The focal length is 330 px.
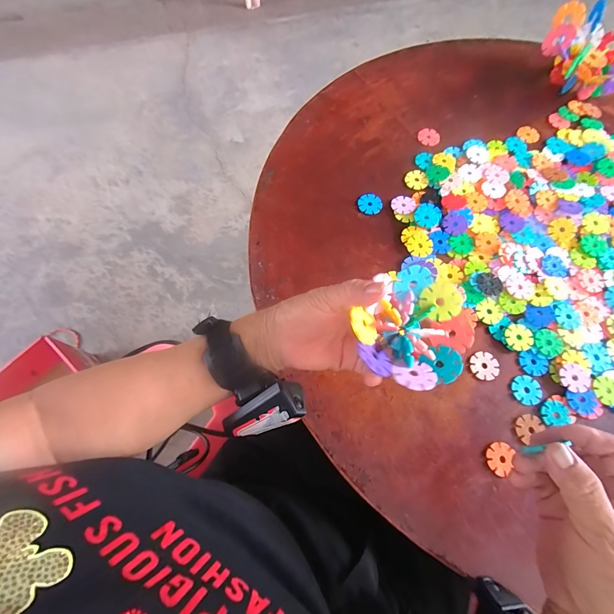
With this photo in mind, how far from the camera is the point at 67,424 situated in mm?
249

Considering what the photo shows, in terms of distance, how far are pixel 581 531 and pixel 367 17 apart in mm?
1732

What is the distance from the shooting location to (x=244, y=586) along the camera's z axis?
199 millimetres

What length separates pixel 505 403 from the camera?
361 mm

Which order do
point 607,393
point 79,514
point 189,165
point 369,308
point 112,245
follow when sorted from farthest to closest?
point 189,165 → point 112,245 → point 607,393 → point 369,308 → point 79,514

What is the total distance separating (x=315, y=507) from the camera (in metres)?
0.359

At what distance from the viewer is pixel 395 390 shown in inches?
14.09

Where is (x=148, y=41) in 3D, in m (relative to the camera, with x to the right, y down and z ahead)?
(-0.616, -1.032, 1.283)

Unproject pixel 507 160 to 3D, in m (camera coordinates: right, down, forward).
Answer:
(0.288, -0.211, 0.473)

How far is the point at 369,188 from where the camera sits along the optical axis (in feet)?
1.497

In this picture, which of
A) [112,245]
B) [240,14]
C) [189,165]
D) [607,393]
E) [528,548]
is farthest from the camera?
[240,14]

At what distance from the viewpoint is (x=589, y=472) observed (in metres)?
0.211

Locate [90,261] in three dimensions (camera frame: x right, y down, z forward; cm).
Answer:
(-64.2, -13.6, 97.7)

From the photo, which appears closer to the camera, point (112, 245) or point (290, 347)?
point (290, 347)

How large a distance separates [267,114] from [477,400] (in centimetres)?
116.4

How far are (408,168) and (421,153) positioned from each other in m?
0.032

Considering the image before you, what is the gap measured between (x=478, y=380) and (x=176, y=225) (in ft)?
3.146

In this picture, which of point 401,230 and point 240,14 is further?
point 240,14

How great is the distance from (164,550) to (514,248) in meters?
0.463

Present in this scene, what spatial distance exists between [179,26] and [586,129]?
5.065 feet

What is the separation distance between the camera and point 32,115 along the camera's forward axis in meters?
1.167

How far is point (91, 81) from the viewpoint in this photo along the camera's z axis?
1187 millimetres
